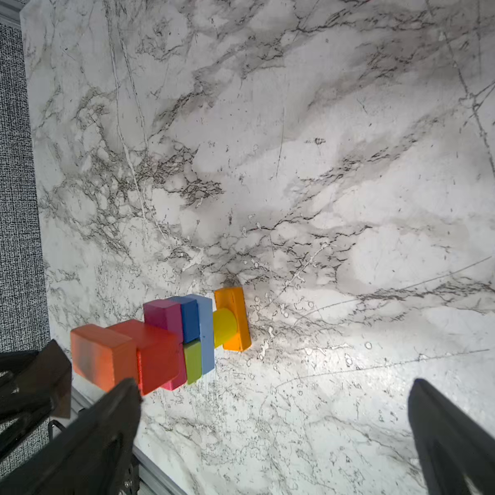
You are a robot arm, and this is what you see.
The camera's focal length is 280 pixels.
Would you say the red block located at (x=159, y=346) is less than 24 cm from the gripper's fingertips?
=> yes
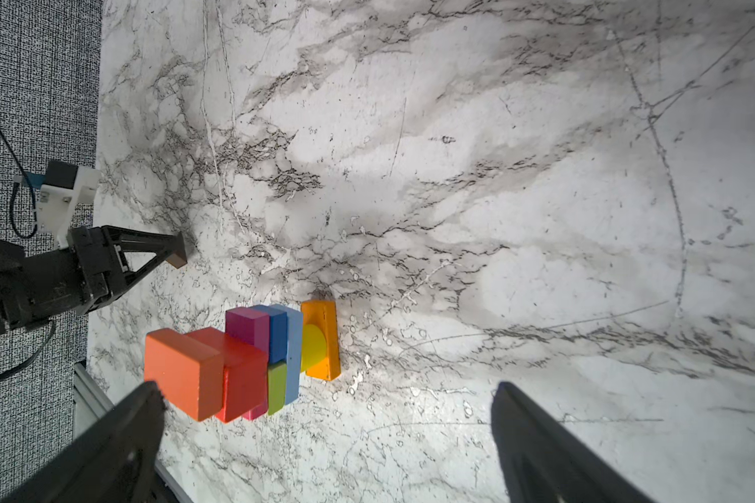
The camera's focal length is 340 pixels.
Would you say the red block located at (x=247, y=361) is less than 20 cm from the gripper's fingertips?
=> yes
